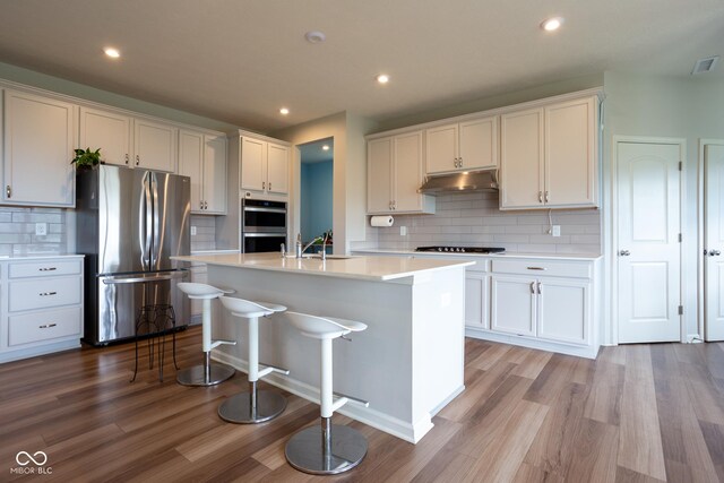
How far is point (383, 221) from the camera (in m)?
4.965
